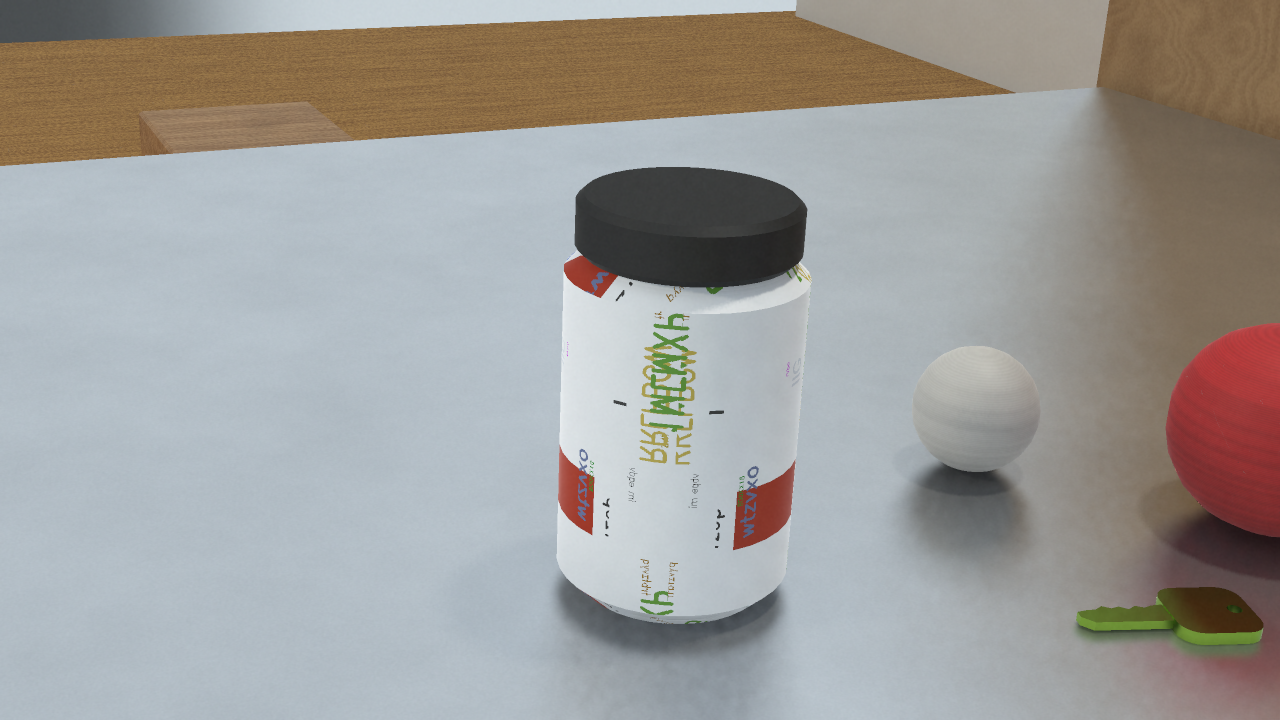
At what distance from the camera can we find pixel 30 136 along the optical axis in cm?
342.4

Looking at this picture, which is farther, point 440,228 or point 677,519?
point 440,228

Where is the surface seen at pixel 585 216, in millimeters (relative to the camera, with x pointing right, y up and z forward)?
(-13, 35, 379)

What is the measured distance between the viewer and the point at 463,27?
487.4 centimetres

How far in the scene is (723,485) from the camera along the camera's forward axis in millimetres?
387

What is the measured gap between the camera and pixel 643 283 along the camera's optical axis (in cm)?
37.3

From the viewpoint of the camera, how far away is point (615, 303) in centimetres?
37.4

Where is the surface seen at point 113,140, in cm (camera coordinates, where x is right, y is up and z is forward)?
(-114.7, 47.8, 342.2)

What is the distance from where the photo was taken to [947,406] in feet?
1.576

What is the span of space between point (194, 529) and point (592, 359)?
5.41 inches

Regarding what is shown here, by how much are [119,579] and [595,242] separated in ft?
0.521

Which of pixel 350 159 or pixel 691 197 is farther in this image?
pixel 350 159

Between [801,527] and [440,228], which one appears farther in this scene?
[440,228]

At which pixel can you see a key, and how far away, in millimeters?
(1185, 616), 414 millimeters

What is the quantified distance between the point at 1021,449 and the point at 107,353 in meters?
0.319

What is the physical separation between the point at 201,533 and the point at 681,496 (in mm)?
145

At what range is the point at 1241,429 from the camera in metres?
0.440

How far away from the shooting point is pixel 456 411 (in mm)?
527
